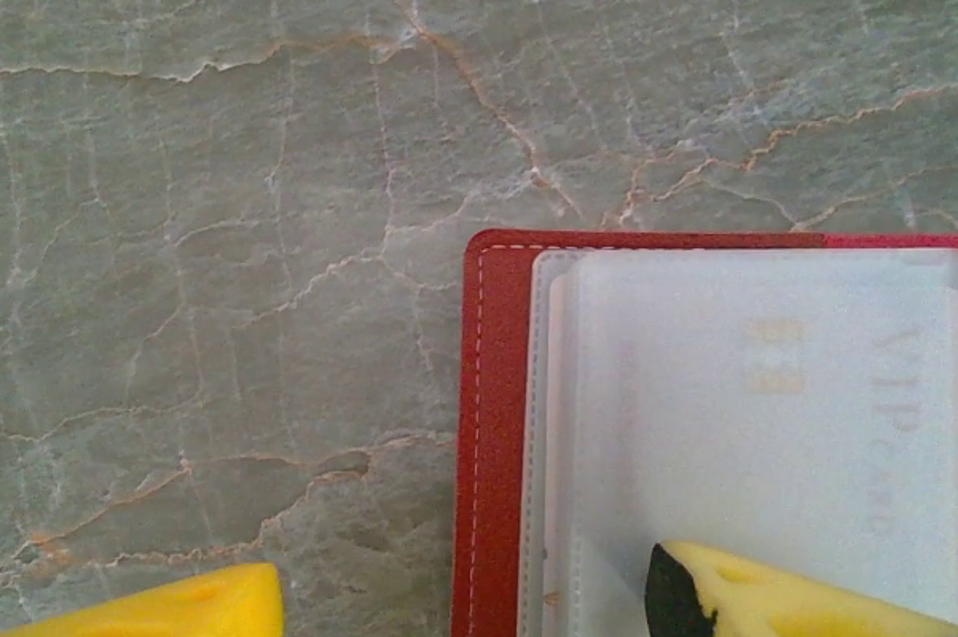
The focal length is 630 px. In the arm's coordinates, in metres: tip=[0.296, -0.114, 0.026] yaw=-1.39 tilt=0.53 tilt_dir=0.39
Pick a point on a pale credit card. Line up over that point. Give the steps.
Pale credit card: at (781, 392)
Going straight down, the gripper lands at: (475, 547)
Error right in the picture ≈ 0.048 m
Error up in the picture ≈ 0.027 m
Picture right, in the arm's axes = (cos(yaw), sin(yaw)) = (cos(-1.39), sin(-1.39)) = (0.180, -0.984)
Picture up, in the arm's axes = (-sin(yaw), cos(yaw)) = (0.984, 0.180)
Move = error right × picture right + error up × picture up = 0.048 × (0.180, -0.984) + 0.027 × (0.984, 0.180) = (0.035, -0.042) m
Target = tip + move = (0.296, -0.114) + (0.035, -0.042) = (0.331, -0.156) m
Distance to move = √(0.035² + (-0.042)²) = 0.055 m
Lined up before the move (within 0.02 m)? 0.055 ≥ 0.02, so no
